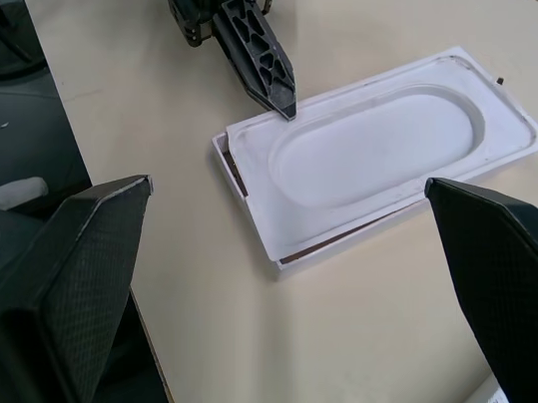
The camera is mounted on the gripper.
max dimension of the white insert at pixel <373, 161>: 17 centimeters.
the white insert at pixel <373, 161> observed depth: 22 centimeters.
